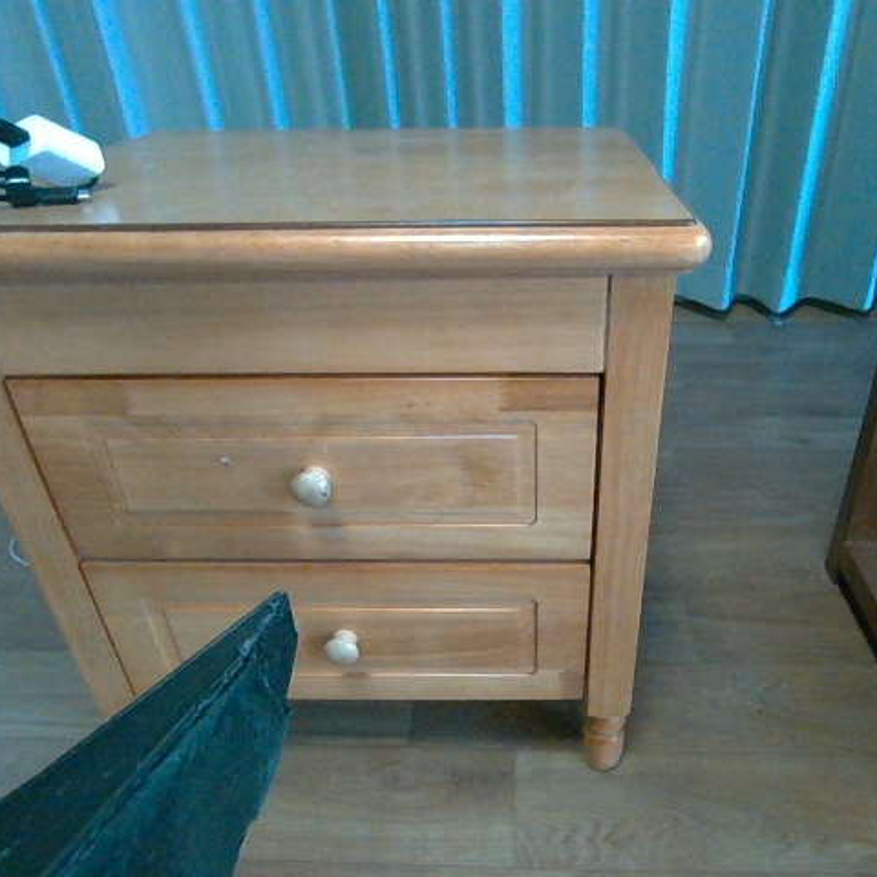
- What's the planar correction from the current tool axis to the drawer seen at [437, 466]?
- 6.2 cm left / 18.0 cm down
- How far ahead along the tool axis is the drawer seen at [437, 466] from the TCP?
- about 33.1 cm
